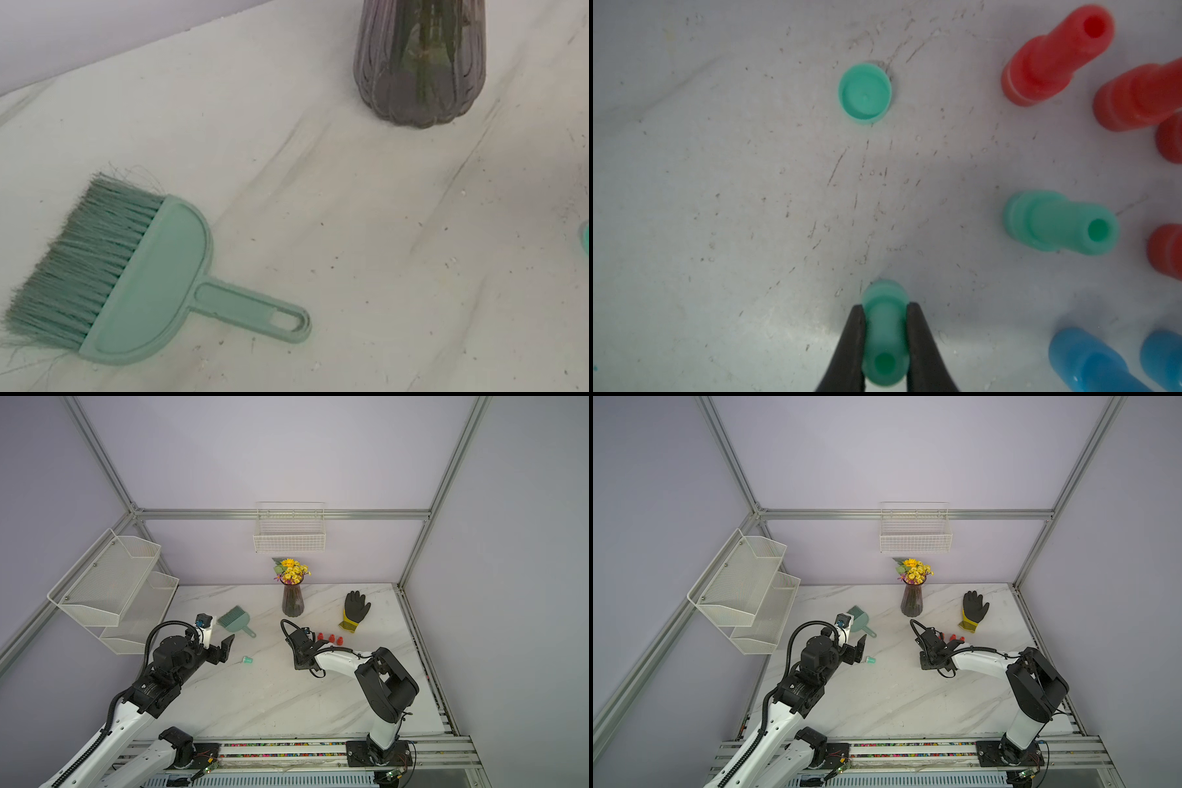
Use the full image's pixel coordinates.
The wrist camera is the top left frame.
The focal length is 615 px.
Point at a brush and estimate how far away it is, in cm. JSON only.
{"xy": [118, 270], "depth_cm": 41.9}
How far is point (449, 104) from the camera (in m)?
0.471
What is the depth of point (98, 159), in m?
0.500
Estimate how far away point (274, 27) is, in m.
0.590
